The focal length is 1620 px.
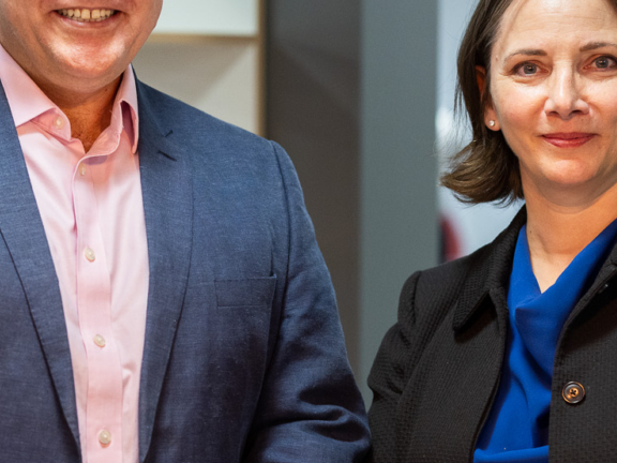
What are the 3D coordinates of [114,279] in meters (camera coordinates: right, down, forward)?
(-0.21, 0.05, 1.77)

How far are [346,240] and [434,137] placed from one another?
0.99 feet

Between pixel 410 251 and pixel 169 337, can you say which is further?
pixel 410 251

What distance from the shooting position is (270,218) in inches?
74.9

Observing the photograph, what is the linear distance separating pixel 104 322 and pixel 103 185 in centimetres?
17

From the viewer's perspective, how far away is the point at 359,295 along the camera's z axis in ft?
11.5

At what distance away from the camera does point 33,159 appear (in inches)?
69.9

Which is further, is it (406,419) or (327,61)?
(327,61)

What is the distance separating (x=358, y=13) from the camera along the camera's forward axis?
3.48 meters

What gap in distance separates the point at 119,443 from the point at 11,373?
0.15 meters

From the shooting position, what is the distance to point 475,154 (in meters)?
2.04

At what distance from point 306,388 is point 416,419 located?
13cm

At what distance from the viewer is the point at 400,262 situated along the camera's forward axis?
356 centimetres

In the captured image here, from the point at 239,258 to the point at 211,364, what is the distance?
131 mm

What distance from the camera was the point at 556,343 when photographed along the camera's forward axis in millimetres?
1791

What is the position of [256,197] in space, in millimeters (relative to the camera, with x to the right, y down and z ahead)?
(-61, -40, 1909)

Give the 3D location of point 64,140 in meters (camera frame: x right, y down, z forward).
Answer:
(-0.27, -0.10, 1.80)

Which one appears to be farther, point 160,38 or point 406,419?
point 160,38

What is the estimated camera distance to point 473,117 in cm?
202

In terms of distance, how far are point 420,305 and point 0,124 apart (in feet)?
1.85

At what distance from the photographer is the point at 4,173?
67.4 inches
